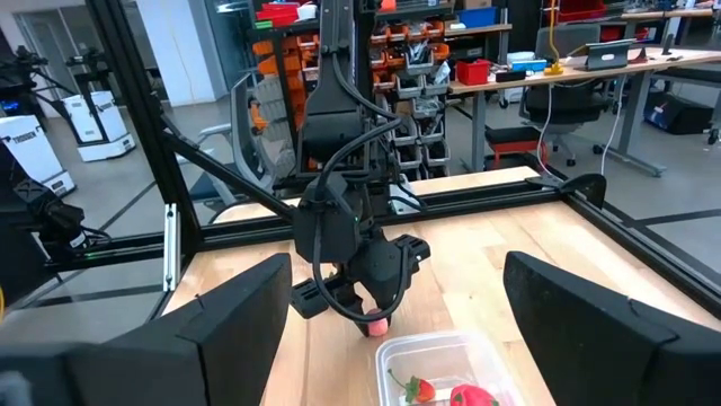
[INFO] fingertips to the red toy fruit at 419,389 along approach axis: 0.19m
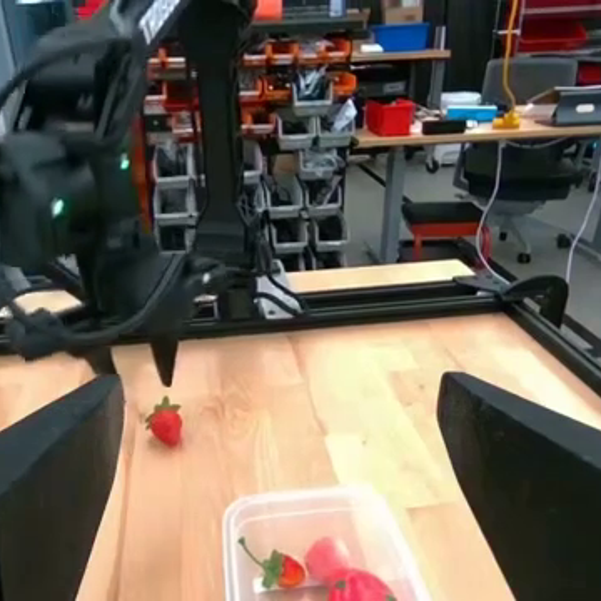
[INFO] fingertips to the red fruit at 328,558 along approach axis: 0.20m
